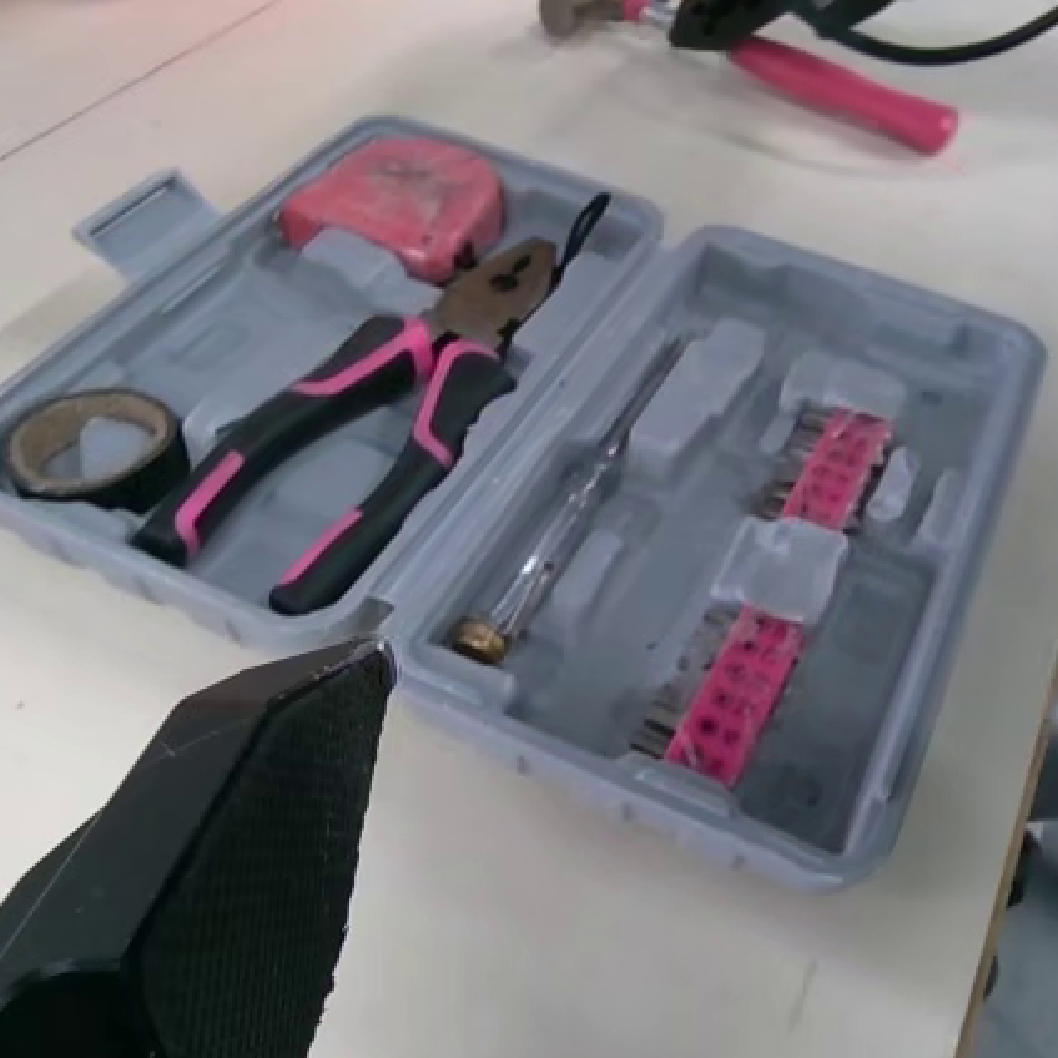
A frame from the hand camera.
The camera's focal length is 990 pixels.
What are the camera-frame x, y, z coordinates of the tape roll, in centimeters? The axes are x right, y down, z forward.

(-15.4, -4.4, 25.8)

